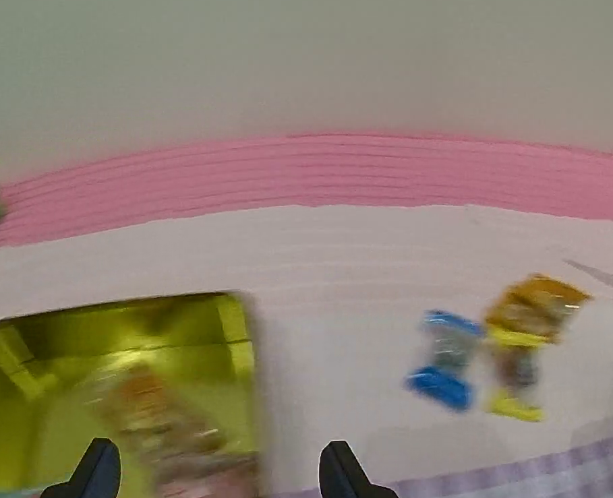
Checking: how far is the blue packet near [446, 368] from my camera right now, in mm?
241
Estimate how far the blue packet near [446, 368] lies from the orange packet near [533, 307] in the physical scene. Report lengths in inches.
3.5
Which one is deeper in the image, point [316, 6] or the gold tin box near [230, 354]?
point [316, 6]
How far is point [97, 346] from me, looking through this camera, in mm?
244
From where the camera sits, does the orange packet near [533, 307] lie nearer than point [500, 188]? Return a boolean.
True
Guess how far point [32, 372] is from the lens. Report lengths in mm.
231
